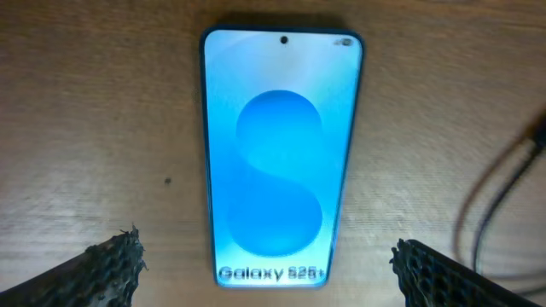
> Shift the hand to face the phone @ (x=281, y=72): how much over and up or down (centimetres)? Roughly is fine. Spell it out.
Right zero centimetres and up five centimetres
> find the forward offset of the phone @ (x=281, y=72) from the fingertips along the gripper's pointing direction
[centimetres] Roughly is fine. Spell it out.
Six centimetres
